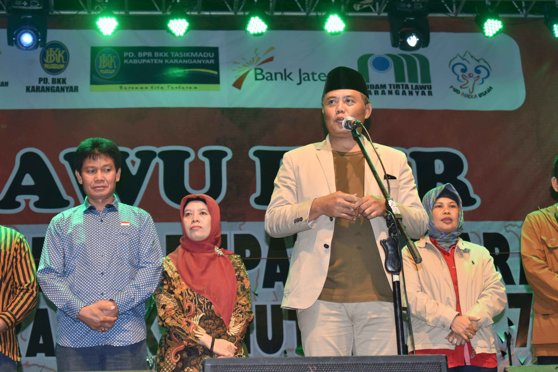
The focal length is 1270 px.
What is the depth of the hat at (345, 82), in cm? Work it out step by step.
Opposite edges: (322, 94), (368, 94)
Actual span ≈ 17.2 cm
Span in the image = 368 − 322 = 46 px
Depth = focal length × actual span / span in the image = 1270 × 17.2 / 46 = 474.9 cm
